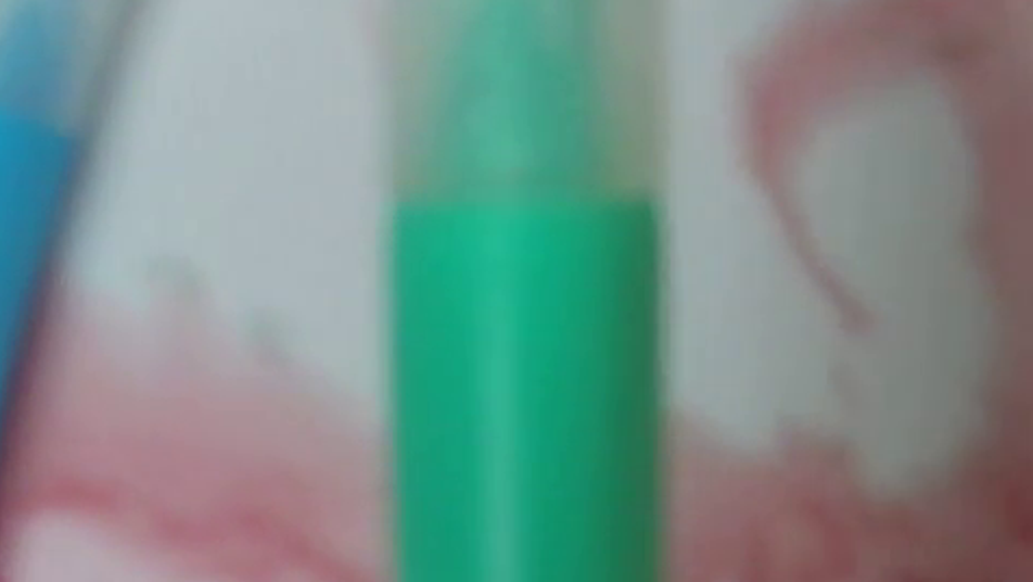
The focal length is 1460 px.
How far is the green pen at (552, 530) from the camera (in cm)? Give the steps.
Real size ~ 1.3 cm
Opposite edges: (398, 530), (658, 530)
Size in pixels = 658 - 398 = 260 px
Distance = focal length * real size / size in pixels = 1460 * 1.3 / 260 = 7.3 cm
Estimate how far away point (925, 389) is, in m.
0.124
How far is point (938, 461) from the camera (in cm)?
12.4
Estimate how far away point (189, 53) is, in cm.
13.4
